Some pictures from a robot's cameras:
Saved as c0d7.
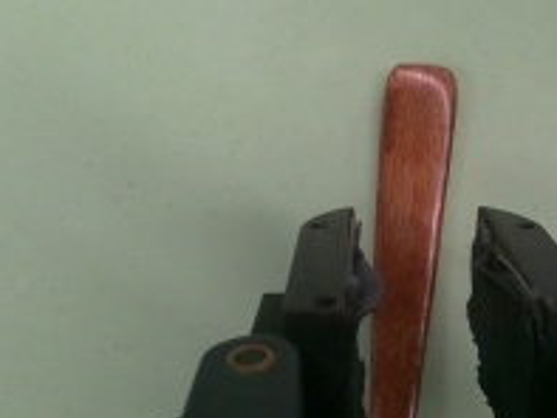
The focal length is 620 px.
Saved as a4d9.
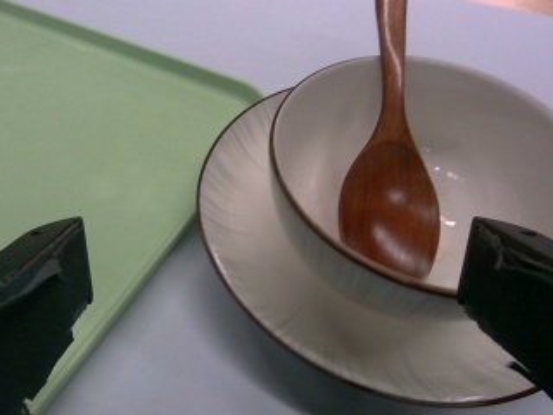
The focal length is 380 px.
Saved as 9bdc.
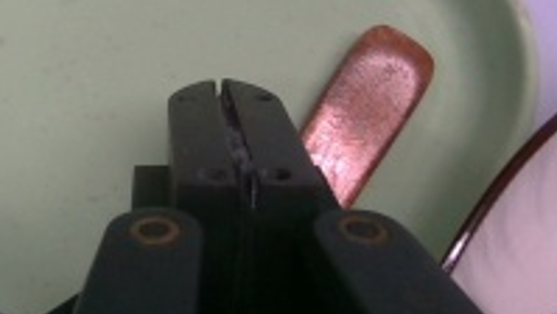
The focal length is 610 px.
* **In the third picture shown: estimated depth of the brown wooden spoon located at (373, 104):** 122 mm
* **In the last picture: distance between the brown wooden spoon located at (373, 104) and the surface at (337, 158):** 13 mm
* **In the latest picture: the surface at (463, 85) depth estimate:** 130 mm
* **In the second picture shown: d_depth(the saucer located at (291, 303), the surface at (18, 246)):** 99 mm
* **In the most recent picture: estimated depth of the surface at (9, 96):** 115 mm
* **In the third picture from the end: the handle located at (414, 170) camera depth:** 136 mm
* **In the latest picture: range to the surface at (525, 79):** 122 mm
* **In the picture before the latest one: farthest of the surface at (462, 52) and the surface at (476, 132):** The surface at (462, 52)
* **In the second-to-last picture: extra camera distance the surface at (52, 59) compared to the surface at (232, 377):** 120 mm
